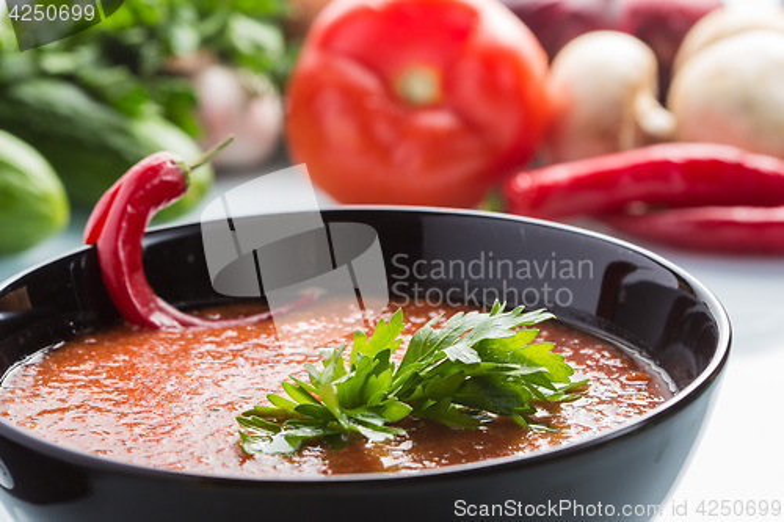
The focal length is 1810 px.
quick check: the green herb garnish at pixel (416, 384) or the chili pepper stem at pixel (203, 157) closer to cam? The green herb garnish
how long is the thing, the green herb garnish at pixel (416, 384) 0.062 m
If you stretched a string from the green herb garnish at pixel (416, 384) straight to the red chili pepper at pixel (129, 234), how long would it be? 0.102 m
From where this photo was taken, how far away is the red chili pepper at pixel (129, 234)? 0.413 m
